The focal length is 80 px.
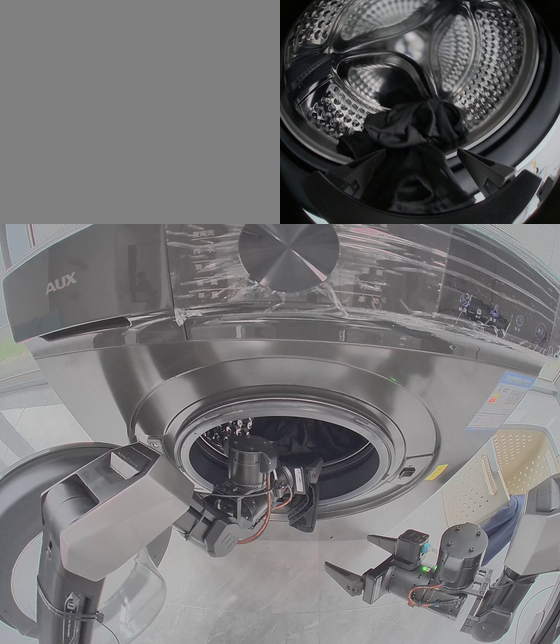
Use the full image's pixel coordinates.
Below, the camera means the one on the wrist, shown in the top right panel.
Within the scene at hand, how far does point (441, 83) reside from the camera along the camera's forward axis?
259 mm

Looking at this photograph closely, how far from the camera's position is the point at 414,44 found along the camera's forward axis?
14.6 cm

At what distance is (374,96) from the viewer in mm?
251

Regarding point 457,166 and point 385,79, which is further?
point 385,79

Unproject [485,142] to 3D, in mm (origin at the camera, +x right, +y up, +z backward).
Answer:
(111, -52, -98)

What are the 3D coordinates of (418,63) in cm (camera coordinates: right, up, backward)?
(-0.4, 13.0, -18.2)

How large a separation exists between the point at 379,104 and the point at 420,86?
0.18 metres

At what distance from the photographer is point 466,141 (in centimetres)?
11.8

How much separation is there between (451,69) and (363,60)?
28.0cm

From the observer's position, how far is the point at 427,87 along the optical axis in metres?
0.24

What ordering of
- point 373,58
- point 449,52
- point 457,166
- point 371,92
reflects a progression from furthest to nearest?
point 371,92
point 449,52
point 373,58
point 457,166

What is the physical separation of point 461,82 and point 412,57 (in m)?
0.22

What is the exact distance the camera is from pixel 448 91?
30.4 cm

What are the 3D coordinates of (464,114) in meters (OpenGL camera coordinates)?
(0.175, -0.010, -0.268)

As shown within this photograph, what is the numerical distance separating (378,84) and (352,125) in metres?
0.15

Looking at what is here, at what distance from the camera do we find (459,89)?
0.966 ft

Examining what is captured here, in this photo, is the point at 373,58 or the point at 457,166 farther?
the point at 373,58

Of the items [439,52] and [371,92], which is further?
[371,92]

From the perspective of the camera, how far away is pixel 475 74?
23.2 centimetres

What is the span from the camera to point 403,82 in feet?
0.72

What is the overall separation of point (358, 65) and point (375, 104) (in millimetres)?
153

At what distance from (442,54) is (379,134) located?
0.25m

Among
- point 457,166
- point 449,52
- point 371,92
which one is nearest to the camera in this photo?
point 457,166
